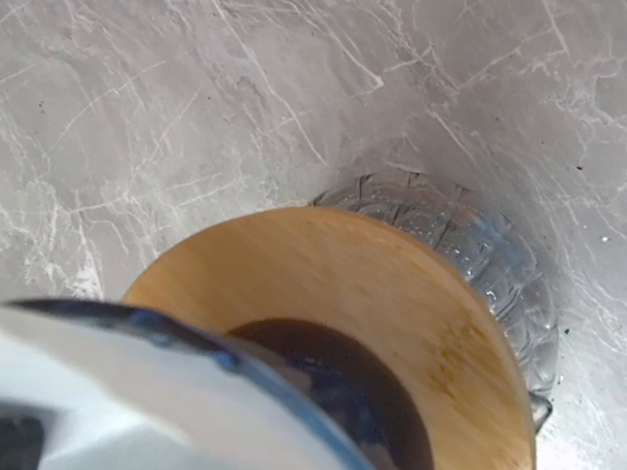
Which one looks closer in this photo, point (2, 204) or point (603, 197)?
point (603, 197)

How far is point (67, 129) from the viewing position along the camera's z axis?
28.2 centimetres

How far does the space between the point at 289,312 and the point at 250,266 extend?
0.47 inches

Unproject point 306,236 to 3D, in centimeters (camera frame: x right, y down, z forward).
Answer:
(0.0, 0.0, 12.4)

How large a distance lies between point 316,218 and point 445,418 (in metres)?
0.045

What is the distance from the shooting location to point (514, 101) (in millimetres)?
203

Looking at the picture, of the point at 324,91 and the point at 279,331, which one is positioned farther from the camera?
the point at 324,91

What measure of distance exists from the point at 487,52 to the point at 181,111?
0.125m

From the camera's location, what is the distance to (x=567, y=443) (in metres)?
0.213

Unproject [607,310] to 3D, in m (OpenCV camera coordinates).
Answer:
(0.106, 0.027, 0.199)

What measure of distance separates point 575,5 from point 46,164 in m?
0.226

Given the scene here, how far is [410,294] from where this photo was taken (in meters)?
0.117

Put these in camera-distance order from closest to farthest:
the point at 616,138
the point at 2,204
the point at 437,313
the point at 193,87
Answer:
the point at 437,313, the point at 616,138, the point at 193,87, the point at 2,204

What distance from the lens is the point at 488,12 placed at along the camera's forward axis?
0.664 feet

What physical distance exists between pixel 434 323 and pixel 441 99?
0.119m

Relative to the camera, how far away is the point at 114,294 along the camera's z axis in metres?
0.283

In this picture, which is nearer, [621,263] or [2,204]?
[621,263]

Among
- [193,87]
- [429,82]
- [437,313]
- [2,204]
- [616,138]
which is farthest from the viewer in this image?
[2,204]

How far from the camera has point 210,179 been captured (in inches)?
10.16

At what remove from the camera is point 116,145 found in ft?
0.897

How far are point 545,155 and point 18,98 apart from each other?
0.726ft

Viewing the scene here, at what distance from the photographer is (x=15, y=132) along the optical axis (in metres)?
0.292

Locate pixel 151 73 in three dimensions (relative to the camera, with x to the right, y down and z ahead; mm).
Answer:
(-61, -62, 262)
